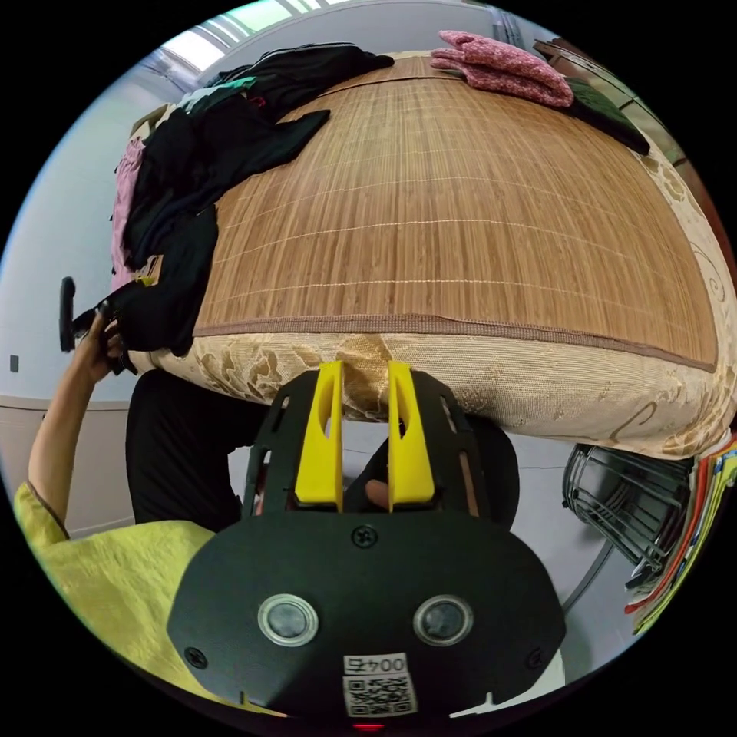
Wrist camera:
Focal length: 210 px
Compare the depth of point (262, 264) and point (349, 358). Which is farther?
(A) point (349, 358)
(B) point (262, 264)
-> B
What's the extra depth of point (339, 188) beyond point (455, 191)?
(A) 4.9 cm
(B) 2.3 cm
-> A
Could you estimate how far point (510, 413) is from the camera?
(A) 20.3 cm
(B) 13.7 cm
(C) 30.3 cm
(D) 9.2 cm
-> A
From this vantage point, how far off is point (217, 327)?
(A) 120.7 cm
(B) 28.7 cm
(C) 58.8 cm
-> B
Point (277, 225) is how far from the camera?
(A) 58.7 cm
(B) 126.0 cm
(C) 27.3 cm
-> C
